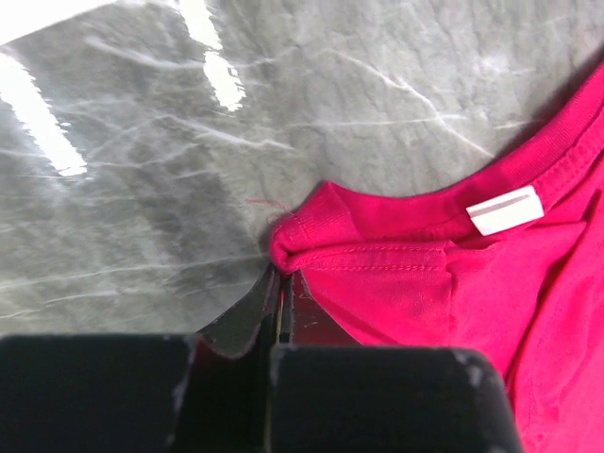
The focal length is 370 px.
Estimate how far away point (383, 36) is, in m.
0.13
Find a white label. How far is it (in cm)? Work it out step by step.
Pixel: (504, 209)
Edge pixels: (473, 223), (540, 199)
Apparent span = sqrt((540 - 473)^2 + (223 - 199)^2) = 71 px
Real span: about 2.9 cm
Depth = focal length * real span / apparent span = 370 * 2.9 / 71 = 15.1 cm
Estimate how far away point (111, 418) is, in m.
0.03
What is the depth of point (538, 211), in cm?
16.4
